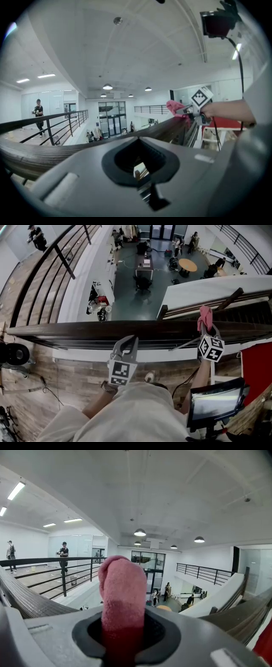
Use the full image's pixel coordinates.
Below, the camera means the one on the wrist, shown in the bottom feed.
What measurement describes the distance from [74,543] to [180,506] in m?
6.094

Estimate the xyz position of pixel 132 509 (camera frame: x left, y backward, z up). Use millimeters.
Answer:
(149, -3690, 2421)

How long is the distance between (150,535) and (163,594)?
5.858 meters

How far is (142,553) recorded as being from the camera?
7.633 m

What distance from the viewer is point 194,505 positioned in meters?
2.730

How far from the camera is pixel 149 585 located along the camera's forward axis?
772.1 centimetres

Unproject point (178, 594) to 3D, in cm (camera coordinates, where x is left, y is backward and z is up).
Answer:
(-437.8, -734.7, -365.5)

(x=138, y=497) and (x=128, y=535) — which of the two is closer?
(x=138, y=497)

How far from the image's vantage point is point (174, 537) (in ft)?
21.074

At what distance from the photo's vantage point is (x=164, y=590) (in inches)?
294.52

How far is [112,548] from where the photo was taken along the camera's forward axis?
18.304 ft

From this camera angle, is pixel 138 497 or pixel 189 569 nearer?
pixel 138 497

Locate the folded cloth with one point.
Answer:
(122, 591)

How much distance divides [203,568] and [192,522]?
2.827 metres

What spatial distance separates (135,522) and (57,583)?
5040 mm

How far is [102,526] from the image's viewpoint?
2.851 m

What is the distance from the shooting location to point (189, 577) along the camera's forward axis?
213.52 inches

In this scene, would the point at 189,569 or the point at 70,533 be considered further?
the point at 189,569
